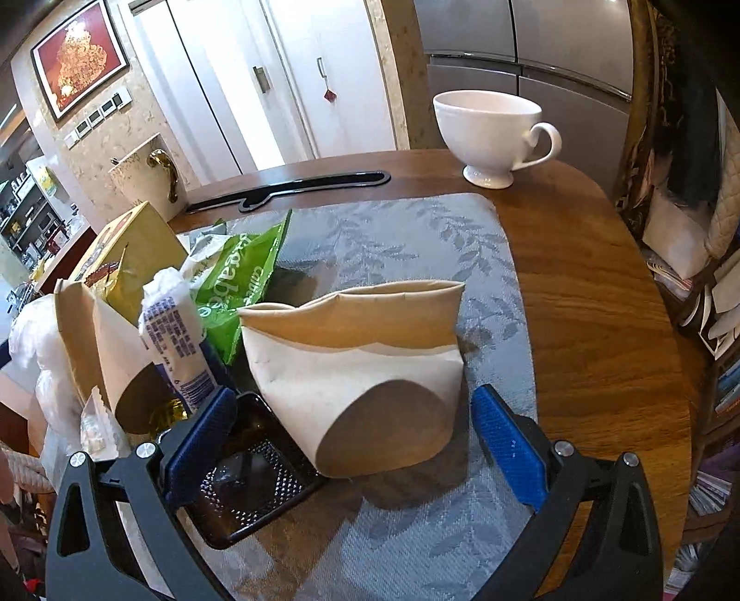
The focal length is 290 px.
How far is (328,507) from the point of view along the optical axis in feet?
0.330

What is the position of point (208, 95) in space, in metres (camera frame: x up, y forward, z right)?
(1.374, 1.226, -0.947)

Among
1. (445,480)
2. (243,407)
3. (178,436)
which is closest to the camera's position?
(178,436)

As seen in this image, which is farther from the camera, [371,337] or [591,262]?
[591,262]

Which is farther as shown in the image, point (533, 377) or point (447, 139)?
point (447, 139)

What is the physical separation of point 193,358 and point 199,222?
0.239 metres

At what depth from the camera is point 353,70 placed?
1.009 metres

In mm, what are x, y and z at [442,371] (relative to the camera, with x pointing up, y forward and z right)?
(-21, 100, 31)

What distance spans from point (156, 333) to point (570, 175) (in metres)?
0.338

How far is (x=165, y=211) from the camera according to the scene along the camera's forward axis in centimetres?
30.3

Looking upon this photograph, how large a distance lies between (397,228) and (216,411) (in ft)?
0.517

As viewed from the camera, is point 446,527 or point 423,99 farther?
point 423,99

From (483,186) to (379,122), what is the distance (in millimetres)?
1308

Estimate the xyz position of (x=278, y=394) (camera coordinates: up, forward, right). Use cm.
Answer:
(-3.0, 9.8, -2.9)

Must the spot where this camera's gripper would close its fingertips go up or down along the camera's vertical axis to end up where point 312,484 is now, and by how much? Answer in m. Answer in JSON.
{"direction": "down", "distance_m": 0.033}

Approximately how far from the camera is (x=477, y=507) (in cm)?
8.7

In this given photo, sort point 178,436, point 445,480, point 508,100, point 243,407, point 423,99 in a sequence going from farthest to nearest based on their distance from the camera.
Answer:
point 423,99
point 508,100
point 243,407
point 445,480
point 178,436

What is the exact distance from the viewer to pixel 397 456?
0.315 feet

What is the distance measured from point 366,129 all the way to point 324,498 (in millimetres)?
1596

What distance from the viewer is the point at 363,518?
9.5cm

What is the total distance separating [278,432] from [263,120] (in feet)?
7.011

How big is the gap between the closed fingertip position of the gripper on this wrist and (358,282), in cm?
6.7

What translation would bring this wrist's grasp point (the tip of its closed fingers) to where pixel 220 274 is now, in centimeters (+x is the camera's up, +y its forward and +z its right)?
(5.9, 2.6, -8.2)

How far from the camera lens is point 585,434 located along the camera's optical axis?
0.091 meters

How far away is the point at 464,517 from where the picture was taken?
8.6 cm

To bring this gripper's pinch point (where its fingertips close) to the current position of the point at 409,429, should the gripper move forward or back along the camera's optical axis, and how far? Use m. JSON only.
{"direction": "back", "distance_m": 0.035}

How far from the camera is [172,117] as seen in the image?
114.5cm
